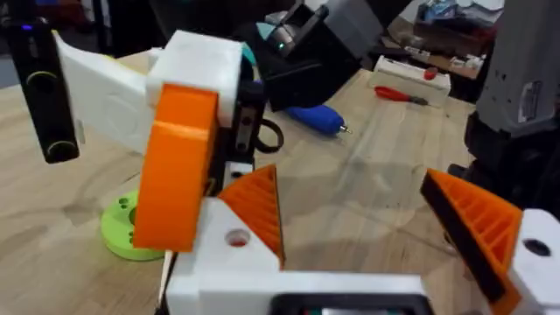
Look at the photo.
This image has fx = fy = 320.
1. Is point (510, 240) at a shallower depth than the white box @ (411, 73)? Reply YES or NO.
YES.
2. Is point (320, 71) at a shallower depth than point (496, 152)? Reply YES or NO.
YES.
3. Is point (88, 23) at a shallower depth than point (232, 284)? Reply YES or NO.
NO.
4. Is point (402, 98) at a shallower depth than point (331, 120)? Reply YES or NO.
NO.
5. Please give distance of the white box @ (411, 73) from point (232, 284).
Around 81.3 cm.
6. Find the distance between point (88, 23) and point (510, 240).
Around 324.4 cm.
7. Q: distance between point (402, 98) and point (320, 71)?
Around 56.4 cm.
